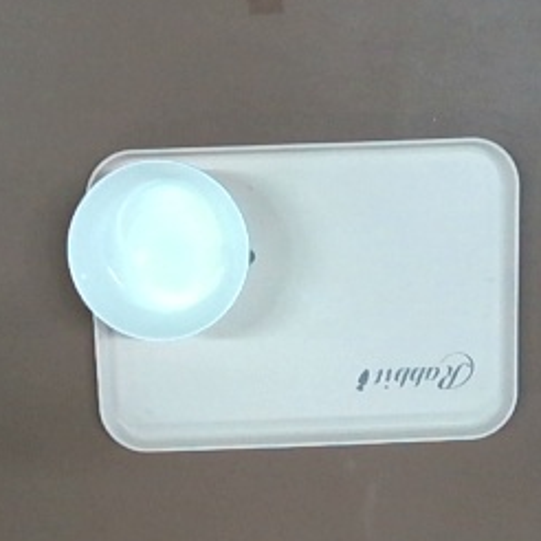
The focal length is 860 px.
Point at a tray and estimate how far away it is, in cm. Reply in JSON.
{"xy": [410, 289], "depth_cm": 61.8}
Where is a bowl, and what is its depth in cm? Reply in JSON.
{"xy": [157, 249], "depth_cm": 59.3}
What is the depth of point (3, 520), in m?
0.640
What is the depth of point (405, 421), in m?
0.630
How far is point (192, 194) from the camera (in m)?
0.578
